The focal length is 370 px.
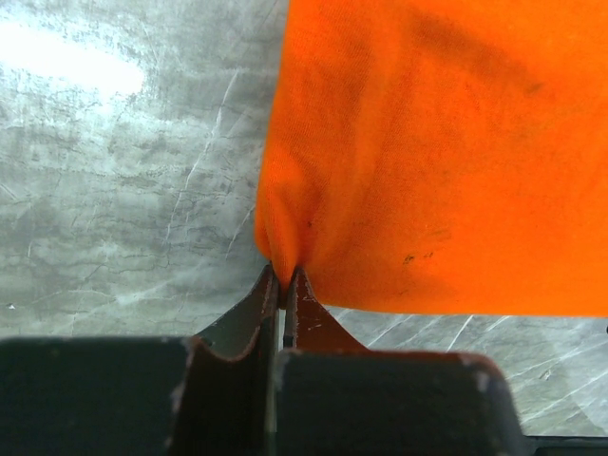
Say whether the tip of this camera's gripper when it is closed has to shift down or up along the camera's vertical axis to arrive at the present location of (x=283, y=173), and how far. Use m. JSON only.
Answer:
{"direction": "up", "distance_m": 0.037}

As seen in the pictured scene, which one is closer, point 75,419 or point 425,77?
point 75,419

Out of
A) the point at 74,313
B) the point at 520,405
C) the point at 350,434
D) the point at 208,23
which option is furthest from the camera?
the point at 520,405

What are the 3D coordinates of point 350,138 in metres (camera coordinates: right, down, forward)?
(0.015, -0.030, 0.120)

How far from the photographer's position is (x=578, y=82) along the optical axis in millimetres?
119

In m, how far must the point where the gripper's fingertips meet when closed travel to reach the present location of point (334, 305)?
0.03

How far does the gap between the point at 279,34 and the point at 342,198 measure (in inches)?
2.17

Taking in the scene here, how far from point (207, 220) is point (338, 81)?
0.07 metres

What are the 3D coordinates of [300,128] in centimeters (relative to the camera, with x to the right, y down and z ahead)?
(-0.1, -3.2, 11.7)

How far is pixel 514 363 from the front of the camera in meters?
0.23

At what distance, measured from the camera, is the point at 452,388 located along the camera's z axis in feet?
0.10

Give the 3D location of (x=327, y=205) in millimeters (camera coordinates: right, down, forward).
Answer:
(9, -9, 132)

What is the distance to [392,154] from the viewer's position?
125mm

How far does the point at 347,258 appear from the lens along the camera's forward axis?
14.6 centimetres

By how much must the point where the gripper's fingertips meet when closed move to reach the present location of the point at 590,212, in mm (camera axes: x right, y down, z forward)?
(123, -25, 0)

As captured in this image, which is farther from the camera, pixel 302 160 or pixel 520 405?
pixel 520 405

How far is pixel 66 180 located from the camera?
0.381 ft

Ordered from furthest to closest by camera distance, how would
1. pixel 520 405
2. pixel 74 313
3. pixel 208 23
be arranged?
pixel 520 405 → pixel 74 313 → pixel 208 23

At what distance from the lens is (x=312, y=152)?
121 millimetres

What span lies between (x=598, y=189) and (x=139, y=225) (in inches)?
6.84

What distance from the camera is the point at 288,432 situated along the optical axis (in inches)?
1.15

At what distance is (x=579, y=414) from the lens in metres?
0.29

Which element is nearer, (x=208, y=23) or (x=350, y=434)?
(x=350, y=434)

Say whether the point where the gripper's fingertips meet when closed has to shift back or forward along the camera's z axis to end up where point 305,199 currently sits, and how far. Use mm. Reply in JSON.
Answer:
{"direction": "back", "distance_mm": 20}

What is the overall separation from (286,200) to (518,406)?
0.25 metres

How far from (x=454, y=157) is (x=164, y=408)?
12.4 centimetres

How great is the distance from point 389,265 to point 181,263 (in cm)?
8.2
